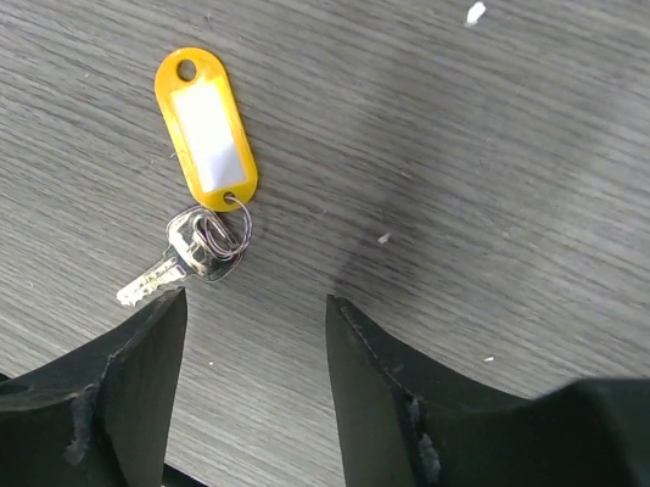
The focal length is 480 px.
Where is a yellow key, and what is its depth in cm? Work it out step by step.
Pixel: (194, 93)
Endpoints: (179, 49), (232, 208)
Size in the image = √((232 − 179)² + (208 − 49)²) = 168 px
Physical size ≈ 4.9 cm
Distance from the camera = focal length × physical size / size in the image = 480 × 4.9 / 168 = 14.0 cm
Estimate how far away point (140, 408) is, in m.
0.098
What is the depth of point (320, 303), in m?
0.153
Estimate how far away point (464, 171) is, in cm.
12.8
